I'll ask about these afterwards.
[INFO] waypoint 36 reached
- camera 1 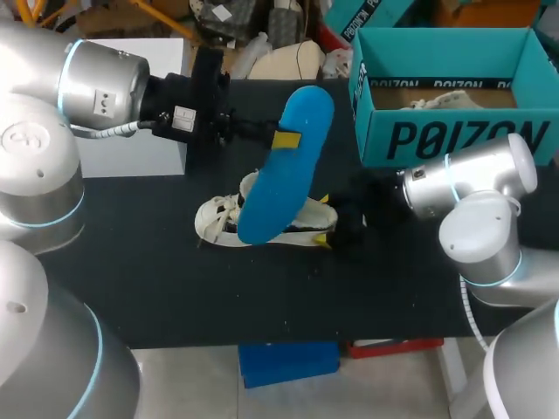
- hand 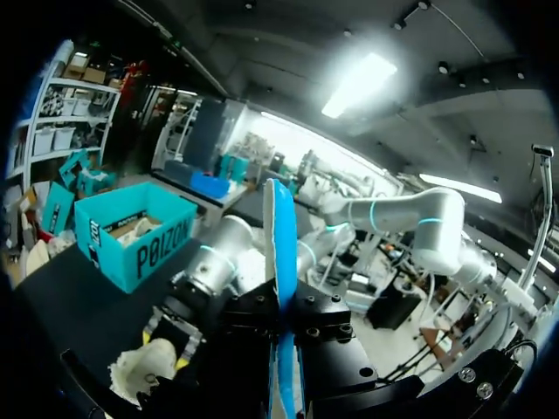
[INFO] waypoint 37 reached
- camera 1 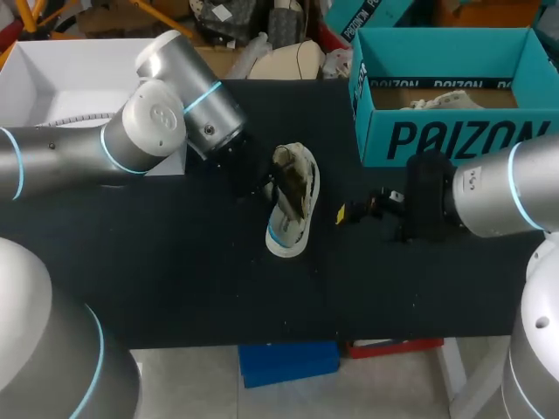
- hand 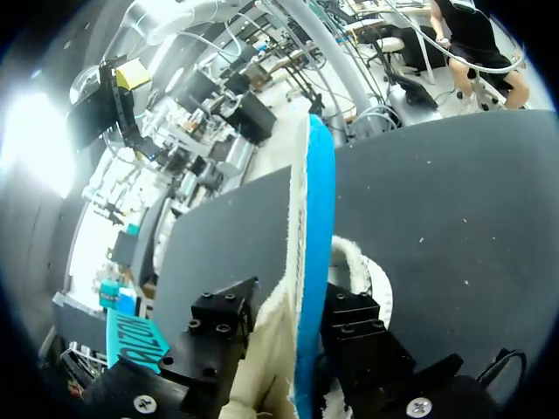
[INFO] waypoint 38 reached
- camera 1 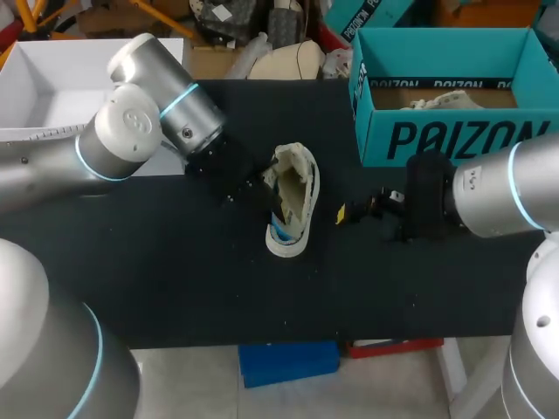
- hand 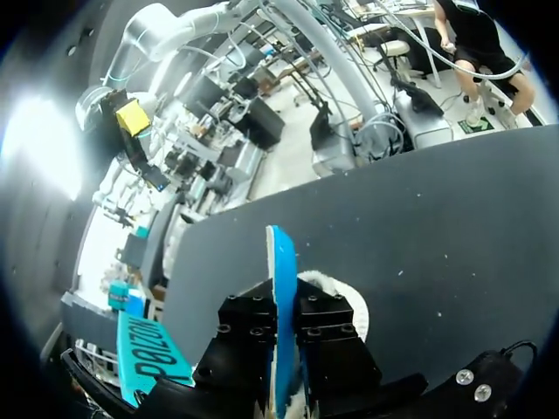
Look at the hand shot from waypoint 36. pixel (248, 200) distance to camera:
6.1 feet
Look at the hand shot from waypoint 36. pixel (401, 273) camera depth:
5.9 feet
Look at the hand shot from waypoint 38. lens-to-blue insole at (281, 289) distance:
0.3 feet
